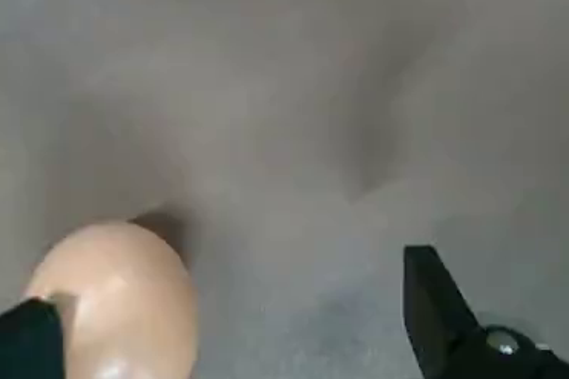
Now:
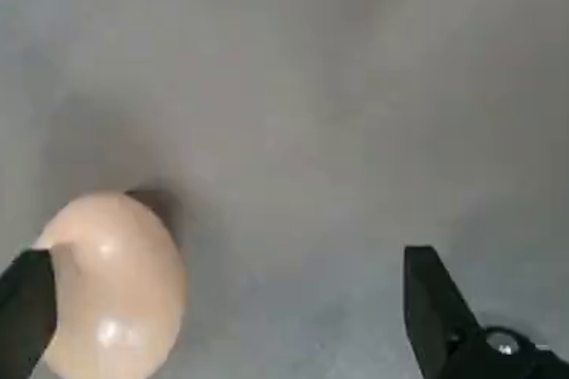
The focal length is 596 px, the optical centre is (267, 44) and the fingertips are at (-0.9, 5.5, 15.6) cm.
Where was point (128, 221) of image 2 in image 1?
[138, 253]
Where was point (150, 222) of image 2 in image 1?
[160, 253]
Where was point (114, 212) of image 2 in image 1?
[120, 248]
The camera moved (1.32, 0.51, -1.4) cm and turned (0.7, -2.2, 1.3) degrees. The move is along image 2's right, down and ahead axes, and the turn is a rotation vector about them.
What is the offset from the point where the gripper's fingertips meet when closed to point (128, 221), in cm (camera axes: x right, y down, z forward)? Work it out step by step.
In image 1: (138, 253)
Lens distortion: small
With the camera's turn undone = (138, 253) rotated by (-0.7, 2.2, -1.3) degrees = (166, 262)
Disparity in y = 262 − 221 = 41 px
Pixels from centre = 262 − 44 = 218 px
Depth = (focal length × move down − pixels from centre × move ahead) ÷ disparity = (596 × 0.51 − 218 × (-1.4)) ÷ 41 = (303.96 − (-305.2)) ÷ 41 = 609.16 ÷ 41 = 14.9 cm
Right of the camera = (x − centre x) × depth ÷ focal length = (128 − 267) × 14.9 ÷ 596 = -3.5 cm
Down from the camera = (y − centre y) × depth ÷ focal length = (221 − 44) × 14.9 ÷ 596 = 4.4 cm
From the fingertips = (right, down, depth) − fingertips = (-3.5, 4.4, 14.9) − (-0.9, 5.5, 15.6) = (-2.6, -1.1, -0.7) cm
Would closing now pinch that exact spot? maybe
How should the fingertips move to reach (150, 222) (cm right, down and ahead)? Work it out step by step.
In image 1: (160, 253)
Lens distortion: small
With the camera's turn undone = (160, 253) rotated by (-0.7, 2.2, -1.3) degrees = (188, 262)
Disparity in y = 262 − 222 = 40 px
Pixels from centre = 262 − 44 = 218 px
Depth = (focal length × move down − pixels from centre × move ahead) ÷ disparity = (596 × 0.51 − 218 × (-1.4)) ÷ 40 = (303.96 − (-305.2)) ÷ 40 = 609.16 ÷ 40 = 15.2 cm
Right of the camera = (x − centre x) × depth ÷ focal length = (150 − 267) × 15.2 ÷ 596 = -3.0 cm
Down from the camera = (y − centre y) × depth ÷ focal length = (222 − 44) × 15.2 ÷ 596 = 4.5 cm
From the fingertips = (right, down, depth) − fingertips = (-3.0, 4.5, 15.2) − (-0.9, 5.5, 15.6) = (-2.1, -1.0, -0.4) cm
Would closing now pinch that exact spot? maybe
